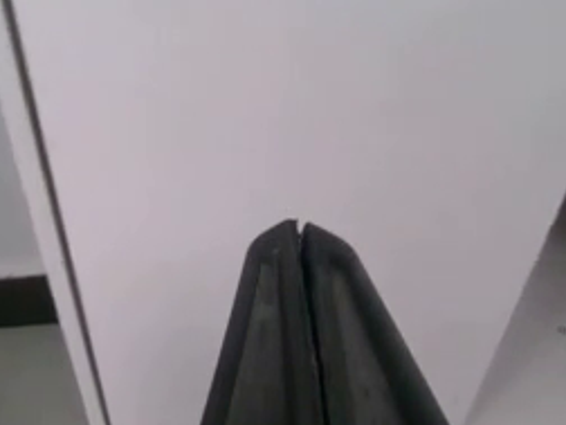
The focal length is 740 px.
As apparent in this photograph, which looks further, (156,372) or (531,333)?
(531,333)

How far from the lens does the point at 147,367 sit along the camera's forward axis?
0.411 meters

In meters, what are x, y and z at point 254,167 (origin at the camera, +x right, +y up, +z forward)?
(-0.012, 0.019, 0.323)

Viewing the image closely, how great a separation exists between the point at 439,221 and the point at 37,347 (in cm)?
49.7

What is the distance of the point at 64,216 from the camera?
32.6 cm

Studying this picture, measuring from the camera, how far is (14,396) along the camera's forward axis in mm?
676

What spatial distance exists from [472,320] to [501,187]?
101mm

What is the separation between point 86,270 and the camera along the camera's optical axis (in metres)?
0.351

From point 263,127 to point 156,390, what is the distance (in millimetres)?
195

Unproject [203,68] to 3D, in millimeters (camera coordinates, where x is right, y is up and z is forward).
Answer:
(-31, 54, 286)

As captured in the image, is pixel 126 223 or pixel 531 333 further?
pixel 531 333

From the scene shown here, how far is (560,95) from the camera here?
323mm

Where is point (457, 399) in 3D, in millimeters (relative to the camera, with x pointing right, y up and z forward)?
(114, -123, 482)

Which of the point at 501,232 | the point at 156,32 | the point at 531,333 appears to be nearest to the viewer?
the point at 156,32

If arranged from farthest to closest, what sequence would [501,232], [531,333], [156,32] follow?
[531,333] → [501,232] → [156,32]

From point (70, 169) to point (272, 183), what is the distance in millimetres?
88

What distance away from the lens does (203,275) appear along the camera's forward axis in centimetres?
36.6

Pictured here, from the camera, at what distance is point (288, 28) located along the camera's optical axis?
280mm

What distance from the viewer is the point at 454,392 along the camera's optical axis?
47.7 centimetres

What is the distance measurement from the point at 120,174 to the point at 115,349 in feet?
0.407

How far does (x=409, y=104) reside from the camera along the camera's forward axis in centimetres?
31.4

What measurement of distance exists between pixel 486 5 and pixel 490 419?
35.6cm
